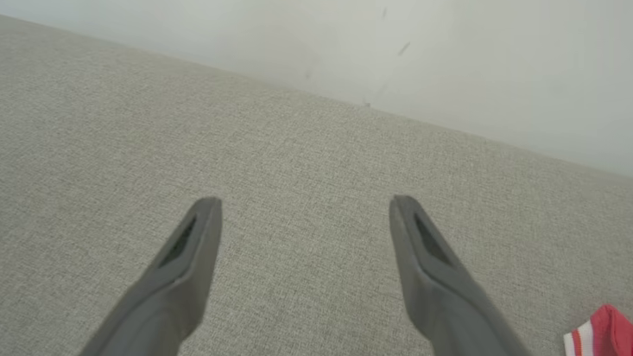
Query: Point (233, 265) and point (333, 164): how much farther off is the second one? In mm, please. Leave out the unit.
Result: 73
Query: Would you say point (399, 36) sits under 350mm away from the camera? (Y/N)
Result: N
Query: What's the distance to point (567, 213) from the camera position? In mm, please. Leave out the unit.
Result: 300
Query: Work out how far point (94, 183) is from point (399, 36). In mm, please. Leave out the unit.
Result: 367
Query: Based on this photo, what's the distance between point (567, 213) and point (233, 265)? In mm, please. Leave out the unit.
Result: 235
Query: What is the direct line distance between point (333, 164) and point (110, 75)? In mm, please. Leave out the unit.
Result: 221
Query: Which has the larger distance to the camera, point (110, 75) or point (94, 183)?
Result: point (110, 75)
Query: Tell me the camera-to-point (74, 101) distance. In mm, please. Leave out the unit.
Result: 330
